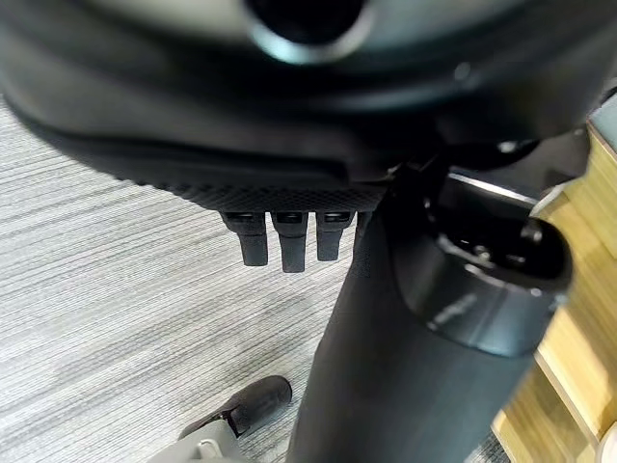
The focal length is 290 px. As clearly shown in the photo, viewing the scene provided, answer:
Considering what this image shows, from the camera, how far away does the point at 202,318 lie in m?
0.536

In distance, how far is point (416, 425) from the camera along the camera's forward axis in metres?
0.064

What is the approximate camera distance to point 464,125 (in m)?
0.051

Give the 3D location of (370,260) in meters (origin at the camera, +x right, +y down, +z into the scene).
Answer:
(0.011, 0.005, 0.068)

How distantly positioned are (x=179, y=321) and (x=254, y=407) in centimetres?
20.6

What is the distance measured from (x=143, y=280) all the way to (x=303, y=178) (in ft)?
1.901

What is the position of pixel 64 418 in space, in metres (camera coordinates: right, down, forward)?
(-0.410, 0.284, 0.457)

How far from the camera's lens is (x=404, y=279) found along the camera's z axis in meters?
0.059

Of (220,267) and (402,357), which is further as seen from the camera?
(220,267)

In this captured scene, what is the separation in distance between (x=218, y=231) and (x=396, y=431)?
57.4cm

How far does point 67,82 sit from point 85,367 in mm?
607

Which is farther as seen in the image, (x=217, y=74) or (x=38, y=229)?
(x=38, y=229)

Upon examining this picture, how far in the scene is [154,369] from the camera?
0.498 metres

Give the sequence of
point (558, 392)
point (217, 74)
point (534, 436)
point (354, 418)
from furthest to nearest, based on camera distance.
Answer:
point (534, 436), point (558, 392), point (354, 418), point (217, 74)

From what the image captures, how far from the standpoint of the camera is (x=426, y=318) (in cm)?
5.6

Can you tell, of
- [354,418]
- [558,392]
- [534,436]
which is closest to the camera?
[354,418]

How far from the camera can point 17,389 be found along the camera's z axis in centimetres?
45.6

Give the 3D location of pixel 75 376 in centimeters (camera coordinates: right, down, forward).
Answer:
(-40.4, 22.4, 47.5)

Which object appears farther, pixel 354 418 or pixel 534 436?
pixel 534 436

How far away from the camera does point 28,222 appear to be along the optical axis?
1.734 ft

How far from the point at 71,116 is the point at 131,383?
0.577 m

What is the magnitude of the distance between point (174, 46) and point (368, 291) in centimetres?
5.7

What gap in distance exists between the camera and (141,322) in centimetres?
51.6
